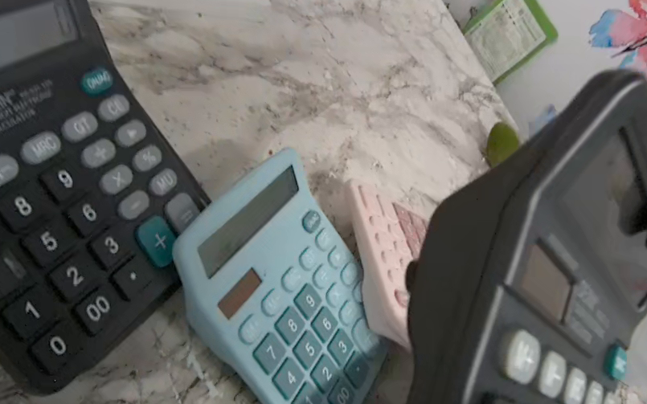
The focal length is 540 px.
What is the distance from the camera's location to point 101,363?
0.876 feet

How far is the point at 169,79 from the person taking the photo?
376 mm

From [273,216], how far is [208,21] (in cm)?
18.4

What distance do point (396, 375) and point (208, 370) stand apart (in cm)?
14.2

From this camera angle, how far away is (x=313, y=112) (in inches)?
18.18

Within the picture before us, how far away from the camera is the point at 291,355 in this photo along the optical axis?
0.31 m

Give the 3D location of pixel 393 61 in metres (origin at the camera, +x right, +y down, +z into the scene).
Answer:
(0.081, -0.148, 0.597)

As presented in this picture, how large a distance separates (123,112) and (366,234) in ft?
0.56

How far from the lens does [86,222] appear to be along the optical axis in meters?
0.25

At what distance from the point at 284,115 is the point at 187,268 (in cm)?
19.3

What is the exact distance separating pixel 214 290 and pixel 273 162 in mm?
85

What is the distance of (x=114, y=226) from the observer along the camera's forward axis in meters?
0.26

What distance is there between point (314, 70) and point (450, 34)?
1.104 ft

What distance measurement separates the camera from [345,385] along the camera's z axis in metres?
0.33

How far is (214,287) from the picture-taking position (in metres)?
0.29

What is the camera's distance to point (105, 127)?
0.886 ft

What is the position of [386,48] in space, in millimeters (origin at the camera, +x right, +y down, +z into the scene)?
(74, -163, 604)

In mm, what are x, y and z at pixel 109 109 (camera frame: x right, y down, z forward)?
(-103, -43, 270)
